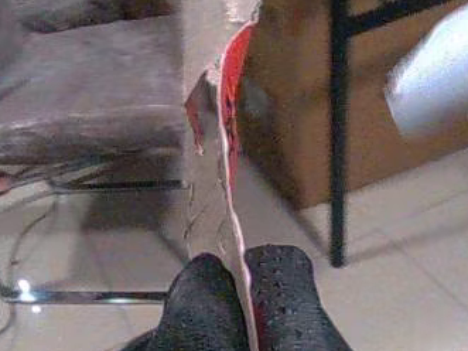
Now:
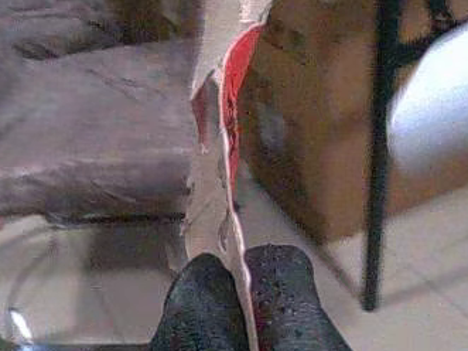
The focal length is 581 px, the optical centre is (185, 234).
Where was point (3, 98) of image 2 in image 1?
[8, 64]
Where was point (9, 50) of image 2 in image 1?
[15, 24]
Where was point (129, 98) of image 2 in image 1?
[118, 64]
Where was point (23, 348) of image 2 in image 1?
[22, 294]
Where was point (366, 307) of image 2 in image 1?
[334, 264]
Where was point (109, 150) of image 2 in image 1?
[96, 107]
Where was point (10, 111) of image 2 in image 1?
[13, 75]
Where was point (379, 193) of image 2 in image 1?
[339, 153]
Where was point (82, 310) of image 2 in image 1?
[78, 263]
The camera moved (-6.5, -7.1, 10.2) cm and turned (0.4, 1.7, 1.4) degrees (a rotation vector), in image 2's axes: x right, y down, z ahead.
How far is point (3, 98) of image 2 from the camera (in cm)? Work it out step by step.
In image 1: (8, 64)
Lens distortion: small
With the camera's turn undone = (8, 64) rotated by (-0.4, -1.7, -1.4) degrees = (-15, 71)
Disparity in y = 71 - 98 = -27 px
Pixels from centre = 71 - 234 = -163 px
Depth = (focal length × move down - pixels from centre × move ahead) / disparity = (581 × (-7.1) - (-163) × 10.2) / (-27) = (-4125.1 - (-1662.6)) / (-27) = -2462.5 / (-27) = 91.2 cm
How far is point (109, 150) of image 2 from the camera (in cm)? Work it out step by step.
In image 1: (96, 107)
Lens distortion: small
With the camera's turn undone = (96, 107) rotated by (-0.4, -1.7, -1.4) degrees = (75, 113)
Disparity in y = 113 - 150 = -37 px
Pixels from centre = 113 - 234 = -121 px
Depth = (focal length × move down - pixels from centre × move ahead) / disparity = (581 × (-7.1) - (-121) × 10.2) / (-37) = (-4125.1 - (-1234.2)) / (-37) = -2890.9 / (-37) = 78.1 cm
